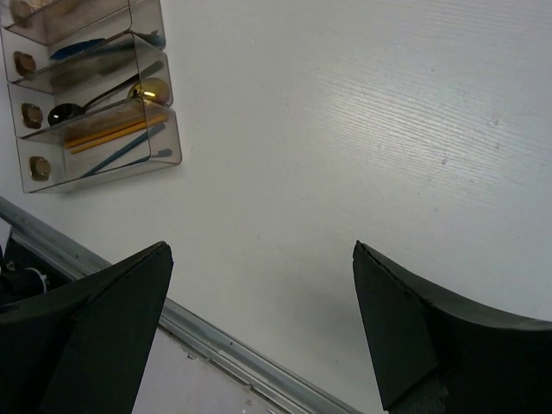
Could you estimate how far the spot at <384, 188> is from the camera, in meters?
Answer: The spot at <384, 188> sits about 0.35 m away.
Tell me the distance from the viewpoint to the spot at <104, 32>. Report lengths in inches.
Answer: Maybe 19 in.
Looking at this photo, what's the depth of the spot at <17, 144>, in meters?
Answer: 0.47 m from the camera.
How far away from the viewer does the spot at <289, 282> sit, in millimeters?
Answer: Looks like 398 mm.
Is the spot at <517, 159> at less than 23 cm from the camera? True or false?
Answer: false
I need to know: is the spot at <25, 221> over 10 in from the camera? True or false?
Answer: true
